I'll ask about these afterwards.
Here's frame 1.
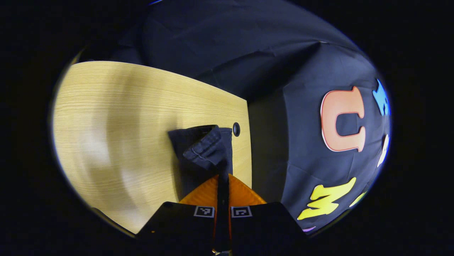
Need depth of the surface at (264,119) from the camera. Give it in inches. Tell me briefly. 18.9 inches.
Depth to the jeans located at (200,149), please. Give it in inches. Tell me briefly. Depth: 5.3 inches.
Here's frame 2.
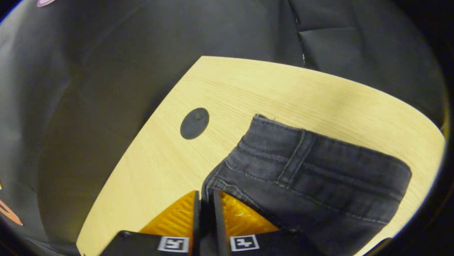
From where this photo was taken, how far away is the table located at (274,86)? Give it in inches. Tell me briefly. Looks like 7.2 inches.
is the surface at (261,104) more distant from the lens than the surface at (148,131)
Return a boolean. False
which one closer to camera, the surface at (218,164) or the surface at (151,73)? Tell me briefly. the surface at (218,164)
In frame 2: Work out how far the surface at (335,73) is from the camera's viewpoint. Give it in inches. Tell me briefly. Somewhere near 20.7 inches.
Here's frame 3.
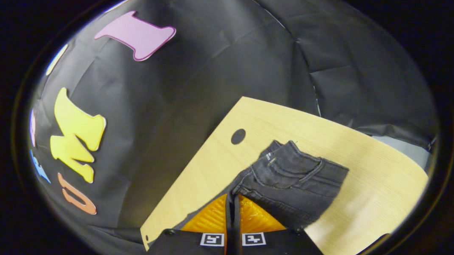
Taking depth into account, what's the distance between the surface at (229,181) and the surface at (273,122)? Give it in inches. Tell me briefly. ~7.9 inches
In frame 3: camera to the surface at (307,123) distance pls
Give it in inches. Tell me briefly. Roughly 10.0 inches from the viewpoint.
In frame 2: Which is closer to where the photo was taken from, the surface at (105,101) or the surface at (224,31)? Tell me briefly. I'd say the surface at (105,101).
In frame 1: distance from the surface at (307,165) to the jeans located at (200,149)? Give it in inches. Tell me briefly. Close to 18.1 inches.
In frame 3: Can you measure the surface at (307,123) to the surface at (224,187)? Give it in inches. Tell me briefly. ~10.2 inches
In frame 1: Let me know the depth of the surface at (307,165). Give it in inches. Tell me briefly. About 14.6 inches.
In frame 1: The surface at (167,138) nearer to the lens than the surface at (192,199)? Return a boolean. False
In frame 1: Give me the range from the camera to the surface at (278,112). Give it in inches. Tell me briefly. Somewhere near 16.9 inches.
